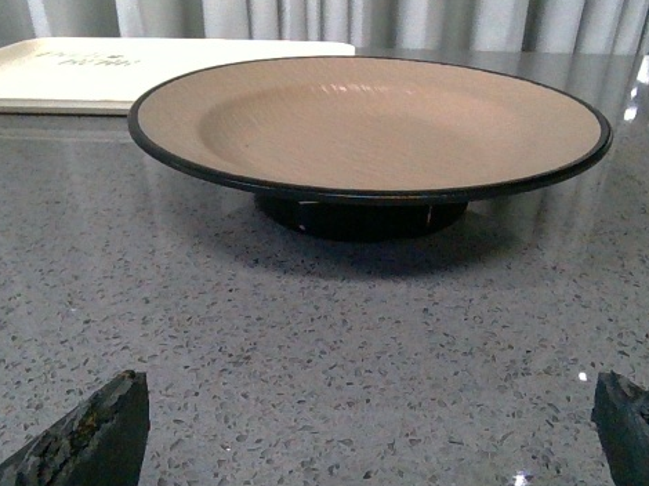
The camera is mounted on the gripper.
(1) Next: the point at (278, 399) or the point at (421, 84), which is closer to the camera?
Solution: the point at (278, 399)
(2) depth from camera for the point at (584, 29)
No need to be exact.
Solution: approximately 70 cm
(3) How much larger is the depth of the point at (293, 254) than that of the point at (97, 348)? No need to be exact.
Solution: approximately 6 cm
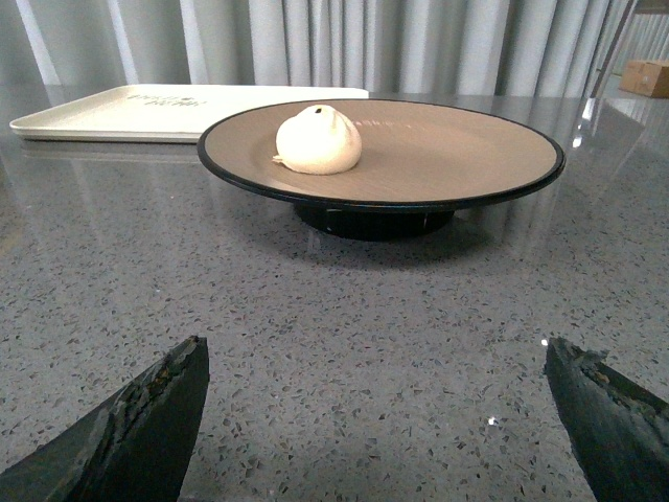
(4) Next: the point at (482, 252) or the point at (118, 43), which is closer to the camera?
Solution: the point at (482, 252)
(5) depth from camera for the point at (199, 366)
No need to be exact.
Solution: approximately 10 cm
(6) How much larger is the depth of the point at (134, 244) than that of the point at (521, 411)? No need to be exact.
Solution: approximately 10 cm
